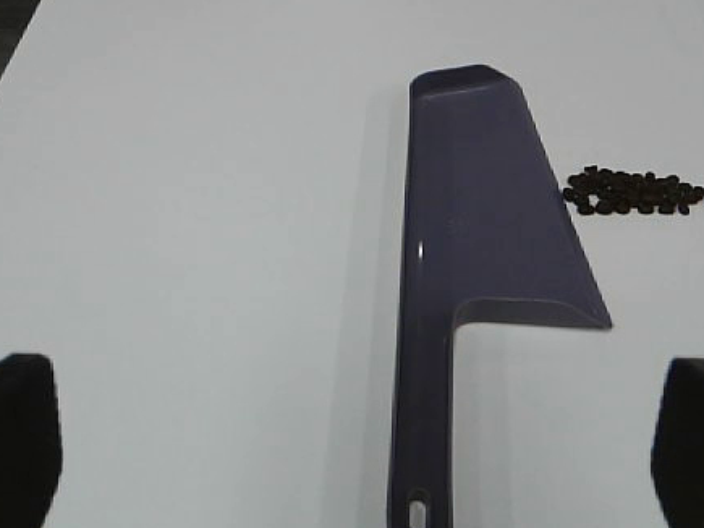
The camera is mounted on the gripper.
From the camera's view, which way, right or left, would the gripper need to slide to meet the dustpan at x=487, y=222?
right
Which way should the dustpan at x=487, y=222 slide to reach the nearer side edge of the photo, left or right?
right
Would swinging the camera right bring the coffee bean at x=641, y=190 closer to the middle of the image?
yes
